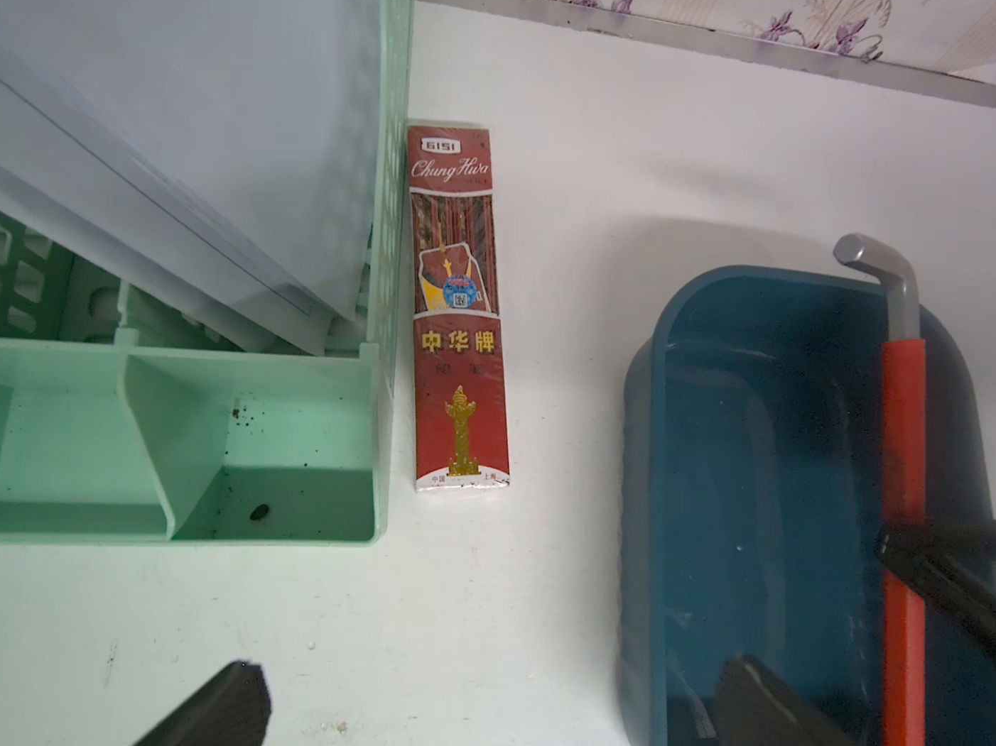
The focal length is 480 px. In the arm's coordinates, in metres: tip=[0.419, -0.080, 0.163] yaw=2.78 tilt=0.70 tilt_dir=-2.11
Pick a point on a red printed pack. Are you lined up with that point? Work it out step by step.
Red printed pack: at (457, 335)
Where the gripper would land if it went straight down: (449, 584)
Error right in the image ≈ 0.002 m
Error up in the image ≈ 0.120 m
Image right, in the arm's axes = (cos(yaw), sin(yaw)) = (cos(2.78), sin(2.78)) = (-0.935, 0.354)
Image up, in the arm's axes = (-sin(yaw), cos(yaw)) = (-0.354, -0.935)
Move = error right · image right + error up · image up = 0.002 · (-0.935, 0.354) + 0.120 · (-0.354, -0.935) = (-0.044, -0.111) m
New position = tip + move = (0.419, -0.080) + (-0.044, -0.111) = (0.375, -0.191) m
Distance to move = √((-0.044)² + (-0.111)²) = 0.119 m
Lined up (within 0.02 m)? 0.119 ≥ 0.02, so no
